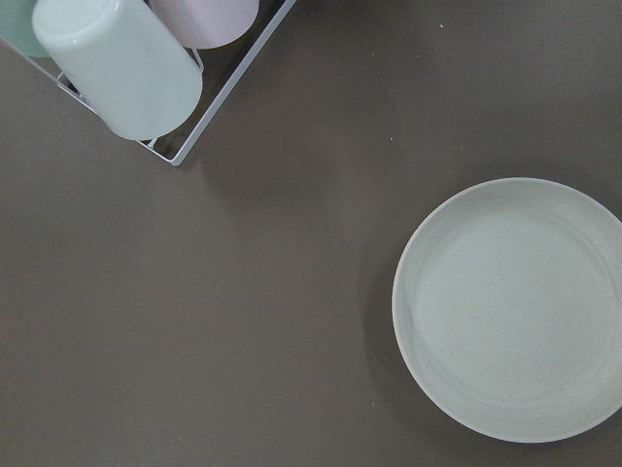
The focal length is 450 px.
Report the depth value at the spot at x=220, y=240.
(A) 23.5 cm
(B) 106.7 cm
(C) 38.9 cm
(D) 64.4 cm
C
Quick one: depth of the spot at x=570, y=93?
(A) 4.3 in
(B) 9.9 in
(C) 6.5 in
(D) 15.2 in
D
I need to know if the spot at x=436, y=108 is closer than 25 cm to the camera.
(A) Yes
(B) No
B
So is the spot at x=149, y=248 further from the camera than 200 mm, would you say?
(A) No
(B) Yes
B
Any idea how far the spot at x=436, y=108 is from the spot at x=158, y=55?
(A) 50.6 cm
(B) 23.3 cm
B
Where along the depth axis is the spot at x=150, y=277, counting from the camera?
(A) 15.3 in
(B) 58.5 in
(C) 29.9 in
A
